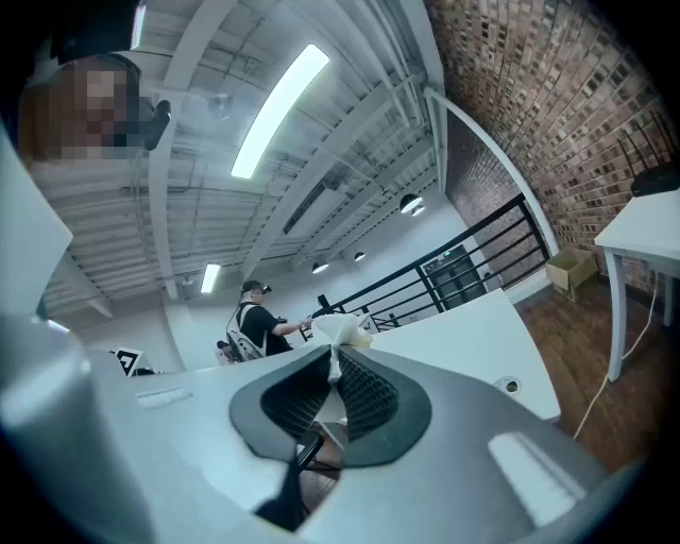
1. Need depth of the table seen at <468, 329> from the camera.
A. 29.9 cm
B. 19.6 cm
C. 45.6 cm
C
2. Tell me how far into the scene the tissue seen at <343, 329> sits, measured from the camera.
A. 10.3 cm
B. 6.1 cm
A
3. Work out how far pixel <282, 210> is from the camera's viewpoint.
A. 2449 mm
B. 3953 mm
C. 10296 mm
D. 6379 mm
A
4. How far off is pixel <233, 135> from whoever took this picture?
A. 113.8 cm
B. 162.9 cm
A
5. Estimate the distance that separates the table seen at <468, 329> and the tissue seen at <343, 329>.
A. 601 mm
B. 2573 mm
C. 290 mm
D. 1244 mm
A
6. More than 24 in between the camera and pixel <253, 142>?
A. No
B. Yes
B
